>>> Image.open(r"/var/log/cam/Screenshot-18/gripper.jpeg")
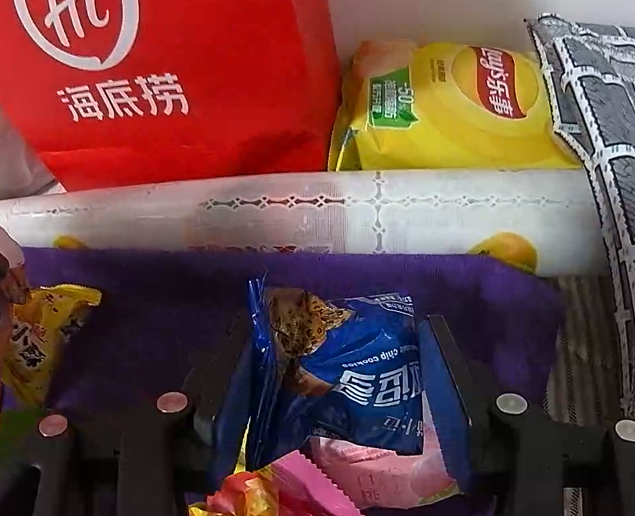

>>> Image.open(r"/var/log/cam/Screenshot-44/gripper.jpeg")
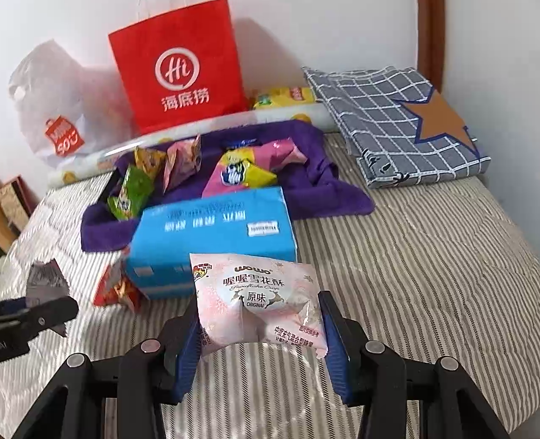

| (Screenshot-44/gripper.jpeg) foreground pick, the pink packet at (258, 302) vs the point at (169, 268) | The pink packet at (258, 302) |
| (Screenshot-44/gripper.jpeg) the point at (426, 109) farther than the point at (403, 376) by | 34cm |
